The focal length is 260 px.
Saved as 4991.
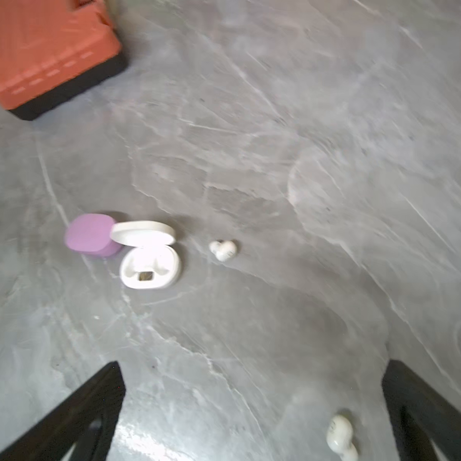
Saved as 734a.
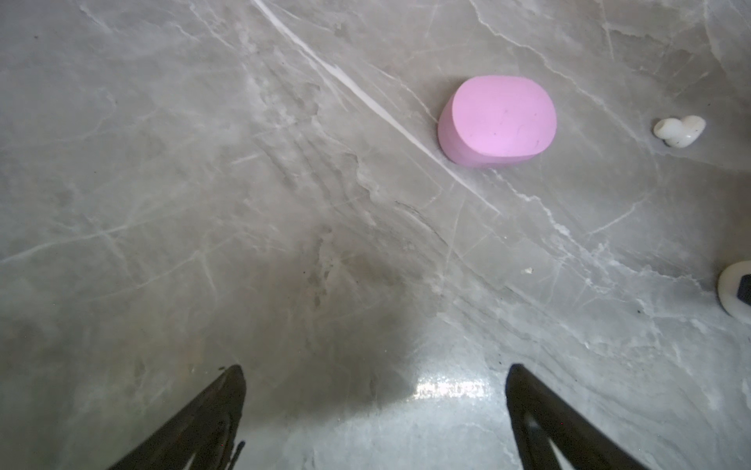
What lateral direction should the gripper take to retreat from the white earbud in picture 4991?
left
